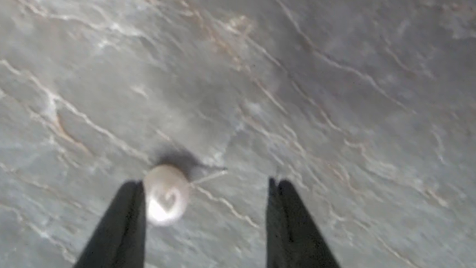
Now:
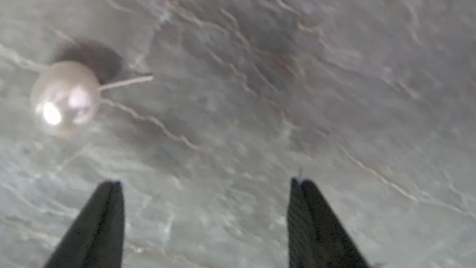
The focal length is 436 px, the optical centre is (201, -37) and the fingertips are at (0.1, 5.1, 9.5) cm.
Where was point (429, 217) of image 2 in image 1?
out of view
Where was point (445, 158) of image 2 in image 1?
[472, 257]
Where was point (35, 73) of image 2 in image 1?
[137, 160]
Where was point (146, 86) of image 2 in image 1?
[222, 177]
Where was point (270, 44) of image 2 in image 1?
[322, 153]
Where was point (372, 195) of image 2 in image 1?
out of view
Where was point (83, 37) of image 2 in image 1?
[177, 136]
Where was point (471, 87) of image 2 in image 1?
out of view
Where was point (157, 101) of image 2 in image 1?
[229, 188]
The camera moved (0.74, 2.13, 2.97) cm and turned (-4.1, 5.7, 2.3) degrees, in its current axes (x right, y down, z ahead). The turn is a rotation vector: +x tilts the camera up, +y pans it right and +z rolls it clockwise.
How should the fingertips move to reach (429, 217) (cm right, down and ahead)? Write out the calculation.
In image 1: out of view, so can't triangulate
Depth by eye ~ 11.9 cm
Right of the camera ~ 6.2 cm
Down from the camera ~ 6.5 cm
Offset = (right, down, depth) - fingertips = (6.2, 6.5, 11.9) - (0.1, 5.1, 9.5) = (6.1, 1.4, 2.4) cm
Between the fingers? no
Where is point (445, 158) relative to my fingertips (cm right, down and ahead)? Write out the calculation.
In image 1: (472, 257)
Lens distortion: small, but non-square pixels can throw off triangulation
Depth by eye ~ 10.7 cm
Right of the camera ~ 6.0 cm
Down from the camera ~ 4.5 cm
Offset = (right, down, depth) - fingertips = (6.0, 4.5, 10.7) - (0.1, 5.1, 9.5) = (5.9, -0.6, 1.2) cm
Between the fingers? no
